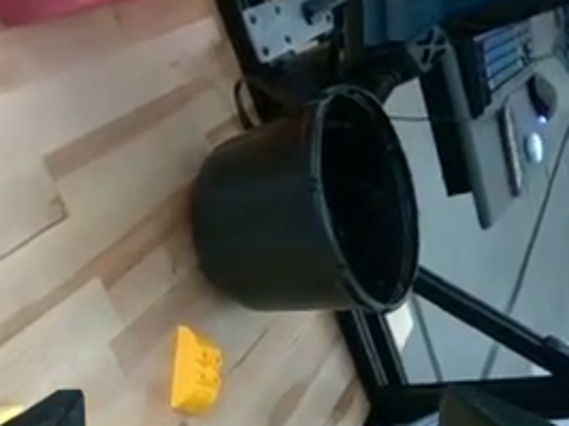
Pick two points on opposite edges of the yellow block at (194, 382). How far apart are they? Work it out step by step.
Real size ≈ 5.8 cm
Edge pixels: (192, 414), (199, 337)
Size in pixels = √((199 − 192)² + (414 − 337)²) = 77 px
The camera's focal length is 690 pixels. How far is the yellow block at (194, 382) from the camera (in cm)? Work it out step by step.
Distance = focal length × real size / size in pixels = 690 × 5.8 / 77 = 52.0 cm
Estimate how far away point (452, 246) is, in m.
3.456
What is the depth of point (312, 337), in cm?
69.4
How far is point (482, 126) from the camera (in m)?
1.042
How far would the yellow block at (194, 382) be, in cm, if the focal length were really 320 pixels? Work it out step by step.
Distance = focal length × real size / size in pixels = 320 × 5.8 / 77 = 24.1 cm
